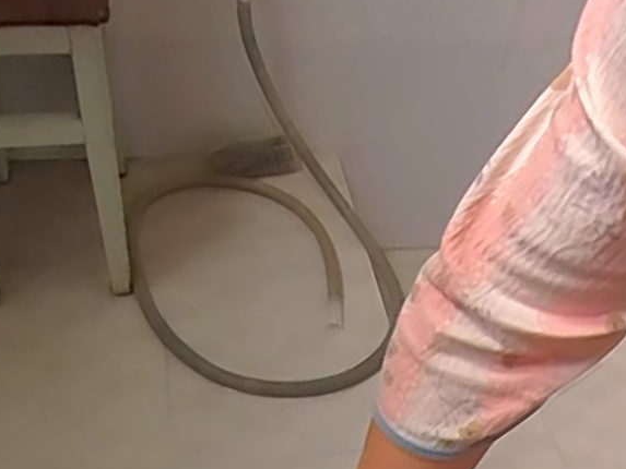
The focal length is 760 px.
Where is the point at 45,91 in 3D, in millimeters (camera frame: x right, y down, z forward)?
(-314, -166, 909)

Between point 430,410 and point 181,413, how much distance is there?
1.782 ft

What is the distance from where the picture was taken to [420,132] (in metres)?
1.406

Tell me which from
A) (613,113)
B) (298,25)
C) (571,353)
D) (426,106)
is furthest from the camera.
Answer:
(426,106)

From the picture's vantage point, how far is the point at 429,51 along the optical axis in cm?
136.4

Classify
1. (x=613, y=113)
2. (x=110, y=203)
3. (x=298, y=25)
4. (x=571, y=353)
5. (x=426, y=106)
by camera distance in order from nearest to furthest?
(x=613, y=113) → (x=571, y=353) → (x=110, y=203) → (x=298, y=25) → (x=426, y=106)

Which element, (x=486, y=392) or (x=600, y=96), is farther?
(x=486, y=392)

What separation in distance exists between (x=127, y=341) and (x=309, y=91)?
513 millimetres

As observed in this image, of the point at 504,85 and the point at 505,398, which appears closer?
the point at 505,398

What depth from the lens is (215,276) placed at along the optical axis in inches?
41.74

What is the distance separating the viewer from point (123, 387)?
912 mm

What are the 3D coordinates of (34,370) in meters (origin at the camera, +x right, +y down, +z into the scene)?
(-0.343, 0.168, 0.920)

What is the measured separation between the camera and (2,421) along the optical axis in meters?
0.847

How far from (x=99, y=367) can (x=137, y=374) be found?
1.90 inches

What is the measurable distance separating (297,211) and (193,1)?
440 mm

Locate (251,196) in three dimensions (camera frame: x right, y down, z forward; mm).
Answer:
(-96, -57, 1205)

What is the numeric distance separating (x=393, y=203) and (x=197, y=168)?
38.5cm

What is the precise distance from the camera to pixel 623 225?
1.031 feet

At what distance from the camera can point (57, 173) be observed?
1.254 meters

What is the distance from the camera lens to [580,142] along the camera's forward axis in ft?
1.037

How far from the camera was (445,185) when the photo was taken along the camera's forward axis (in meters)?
1.444

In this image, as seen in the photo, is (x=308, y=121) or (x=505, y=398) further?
(x=308, y=121)

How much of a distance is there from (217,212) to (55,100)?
31.4cm
